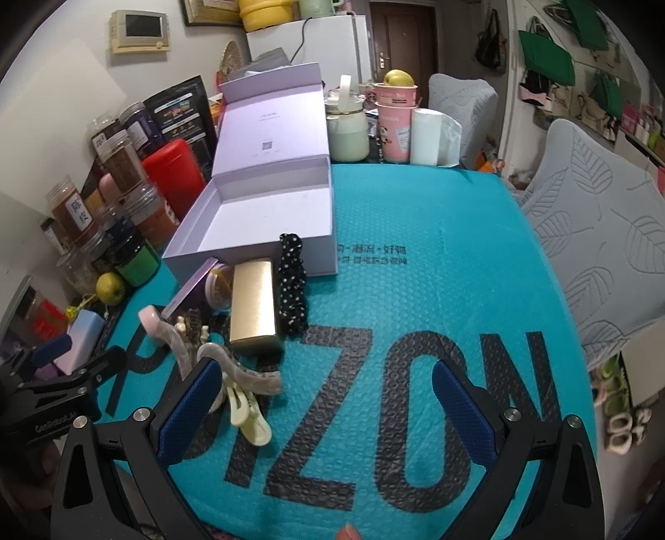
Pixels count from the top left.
Prompt: If the paper roll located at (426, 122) were stacked directly on top of the black polka-dot scrunchie, which way would the paper roll have to shift sideways in the image: right or left?
(a) right
(b) left
Response: b

Prompt: To bring the paper roll toward the black polka-dot scrunchie, should the gripper drag it leftward in the image?
(a) no
(b) yes
Response: b

Prompt: Would an on-camera flash light the black polka-dot scrunchie more strongly than the paper roll?
(a) yes
(b) no
Response: a

